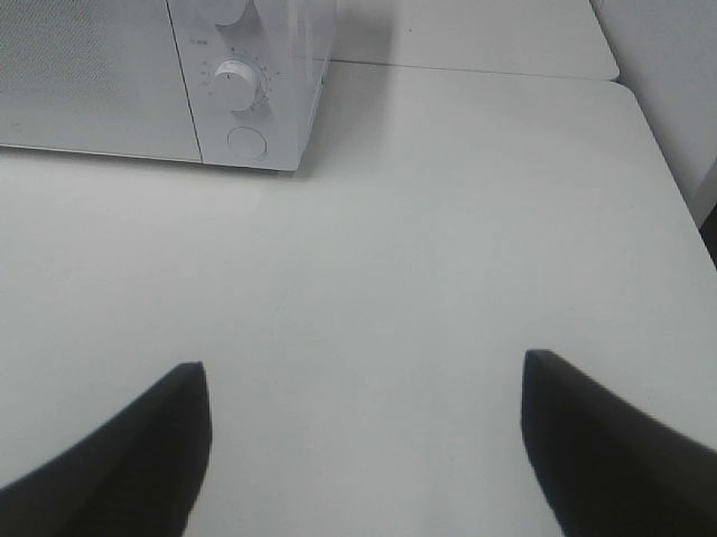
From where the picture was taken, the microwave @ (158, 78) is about 0.471 m away.
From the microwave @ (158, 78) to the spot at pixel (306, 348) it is 0.257 m.
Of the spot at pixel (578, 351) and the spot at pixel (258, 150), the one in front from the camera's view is the spot at pixel (578, 351).
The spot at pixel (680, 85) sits 0.595 m from the camera.
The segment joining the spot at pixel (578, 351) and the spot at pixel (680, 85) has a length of 0.350 m.
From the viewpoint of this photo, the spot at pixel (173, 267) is 0.466 m away.
